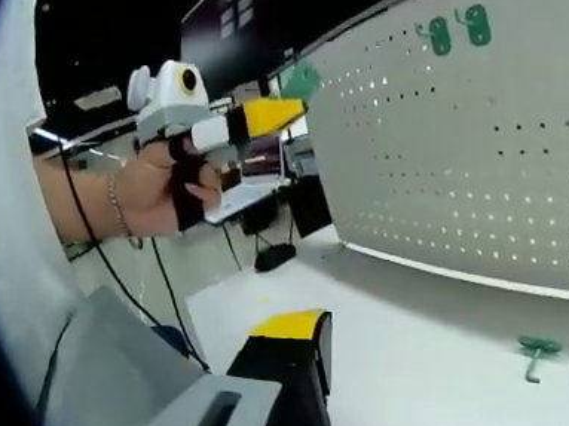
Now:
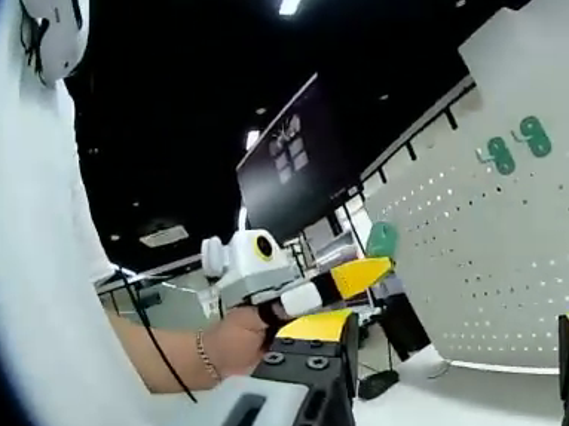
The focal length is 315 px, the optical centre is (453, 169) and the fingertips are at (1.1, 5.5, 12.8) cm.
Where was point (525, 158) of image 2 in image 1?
[462, 42]
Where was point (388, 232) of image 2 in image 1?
[309, 74]
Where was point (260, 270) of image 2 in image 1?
[179, 103]
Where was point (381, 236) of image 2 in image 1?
[301, 78]
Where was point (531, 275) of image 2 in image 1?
[443, 181]
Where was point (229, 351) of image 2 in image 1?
[137, 191]
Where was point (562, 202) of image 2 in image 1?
[489, 116]
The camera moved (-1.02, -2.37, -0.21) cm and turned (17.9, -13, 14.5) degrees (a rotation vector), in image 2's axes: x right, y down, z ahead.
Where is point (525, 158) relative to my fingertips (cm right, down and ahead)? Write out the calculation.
In image 1: (462, 42)
Lens distortion: too large to triangulate
Depth: about 33.8 cm
Right of the camera = (x - centre x) * depth / focal length = (525 - 453) * 33.8 / 315 = 7.7 cm
Down from the camera = (y - centre y) * depth / focal length = (158 - 169) * 33.8 / 315 = -1.2 cm
From the fingertips = (right, down, depth) - fingertips = (7.7, -1.2, 33.8) - (1.1, 5.5, 12.8) = (6.6, -6.7, 21.0) cm
Is that point where the fingertips would close? no
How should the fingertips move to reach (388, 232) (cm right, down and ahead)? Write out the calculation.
In image 1: (309, 74)
Lens distortion: too large to triangulate
Depth: about 25.2 cm
Right of the camera: about -5.4 cm
Down from the camera: about 5.2 cm
From the fingertips = (right, down, depth) - fingertips = (-5.4, 5.2, 25.2) - (1.1, 5.5, 12.8) = (-6.5, -0.3, 12.4) cm
Is that point where the fingertips would close? no
